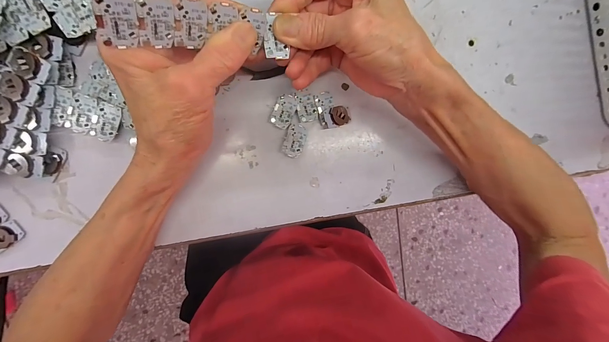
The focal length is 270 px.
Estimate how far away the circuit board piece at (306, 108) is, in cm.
24.0
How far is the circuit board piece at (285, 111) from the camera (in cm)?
23.8
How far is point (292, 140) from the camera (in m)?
0.241
